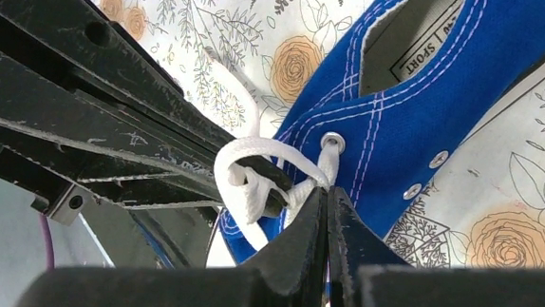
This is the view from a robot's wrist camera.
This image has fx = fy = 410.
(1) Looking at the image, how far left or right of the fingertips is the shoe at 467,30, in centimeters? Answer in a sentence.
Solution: The arm's lateral step to align the jaws with the shoe at 467,30 is 4.1 centimeters to the right.
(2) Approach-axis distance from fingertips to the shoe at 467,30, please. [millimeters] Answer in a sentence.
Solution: Projected onto the approach axis, the distance from the fingertips to the shoe at 467,30 comes to 21 millimeters.
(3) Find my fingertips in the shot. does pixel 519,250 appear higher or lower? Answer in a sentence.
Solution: Pixel 519,250 is lower in the shot.
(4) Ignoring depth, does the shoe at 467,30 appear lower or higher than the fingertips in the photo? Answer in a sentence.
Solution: In the photo, the shoe at 467,30 appears higher than the fingertips.
